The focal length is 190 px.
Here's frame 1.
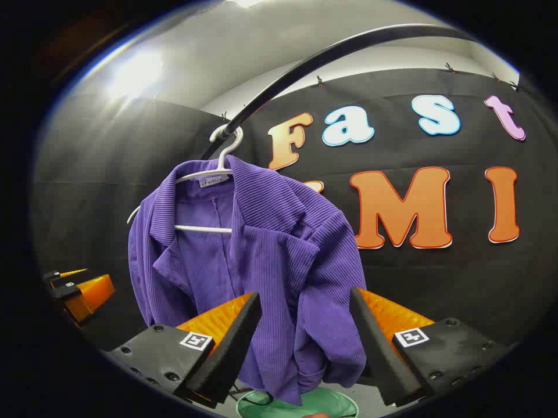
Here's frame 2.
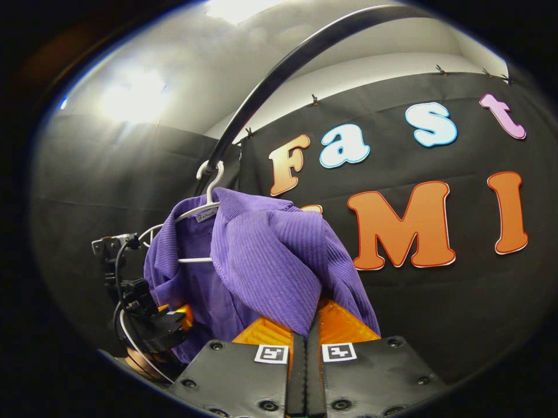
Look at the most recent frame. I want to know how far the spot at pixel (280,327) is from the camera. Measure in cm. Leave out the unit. 8.8
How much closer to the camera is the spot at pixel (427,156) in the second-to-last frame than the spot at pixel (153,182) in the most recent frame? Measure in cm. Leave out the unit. 62.3
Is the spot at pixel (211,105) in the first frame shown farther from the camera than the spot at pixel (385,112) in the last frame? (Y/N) Y.
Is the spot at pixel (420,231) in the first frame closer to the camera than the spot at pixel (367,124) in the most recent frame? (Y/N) Y.
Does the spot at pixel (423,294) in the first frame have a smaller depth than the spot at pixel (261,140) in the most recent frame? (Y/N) Y.
